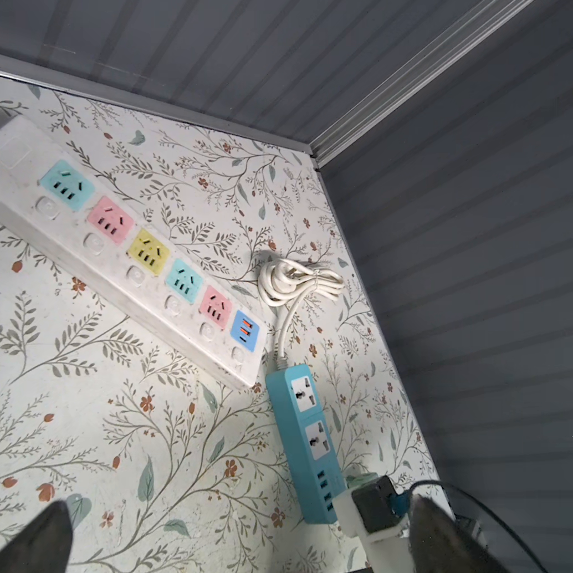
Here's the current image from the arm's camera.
If one person said the light-blue square socket block near (60, 181) is left of the blue power strip near (292, 394) and another said the blue power strip near (292, 394) is left of the light-blue square socket block near (60, 181), which claim would be right, the second claim or the first claim?
the first claim
If the gripper must move away from the light-blue square socket block near (60, 181), should it shift left or right in this view?
right
Using the usual image convention with the origin at the top-left corner, which has a greater row index: the light-blue square socket block near (60, 181) or the blue power strip near (292, 394)?
the blue power strip
